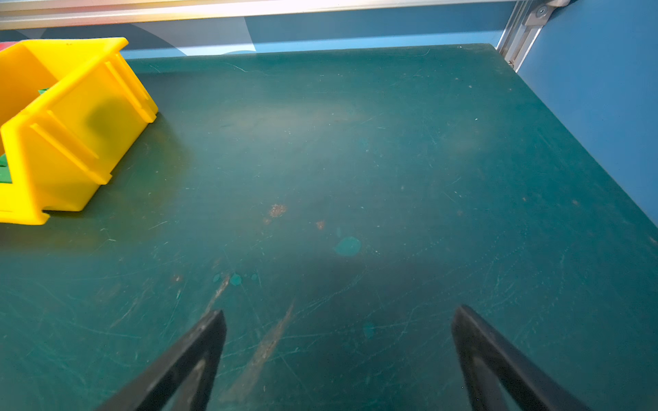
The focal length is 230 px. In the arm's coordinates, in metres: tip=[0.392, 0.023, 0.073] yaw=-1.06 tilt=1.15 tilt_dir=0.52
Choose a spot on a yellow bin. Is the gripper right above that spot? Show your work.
Yellow bin: pixel (69, 130)
Going straight down, the gripper lands at: (330, 346)
Error right in the image: about -0.206 m
Error up in the image: about 0.135 m
Image right, in the arm's axes = (cos(yaw), sin(yaw)) = (cos(-1.06), sin(-1.06)) = (0.489, -0.872)
Image up, in the arm's axes = (-sin(yaw), cos(yaw)) = (0.872, 0.489)
Move = error right * image right + error up * image up = -0.206 * (0.489, -0.872) + 0.135 * (0.872, 0.489) = (0.017, 0.246) m
Goal = tip + move = (0.392, 0.023) + (0.017, 0.246) = (0.409, 0.269) m
Distance to move = sqrt(0.017^2 + 0.246^2) = 0.247 m
Lined up (within 0.02 m)? 0.247 >= 0.02, so no
